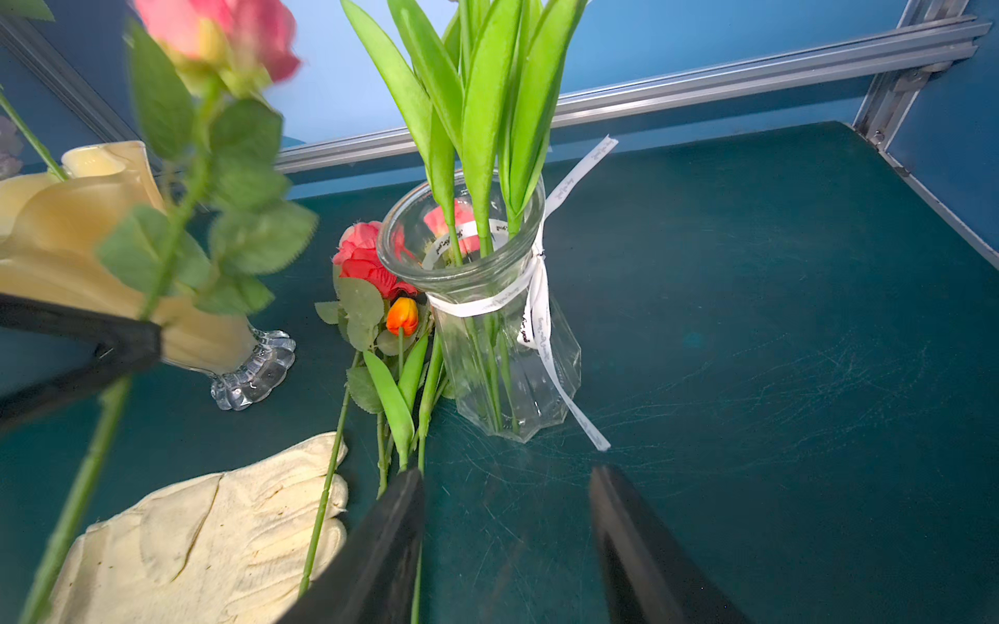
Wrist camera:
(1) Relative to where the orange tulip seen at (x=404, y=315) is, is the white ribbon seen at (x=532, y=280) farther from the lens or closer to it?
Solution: Closer
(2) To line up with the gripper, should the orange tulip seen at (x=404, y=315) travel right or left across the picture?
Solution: Right
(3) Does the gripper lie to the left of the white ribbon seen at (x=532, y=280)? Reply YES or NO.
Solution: YES
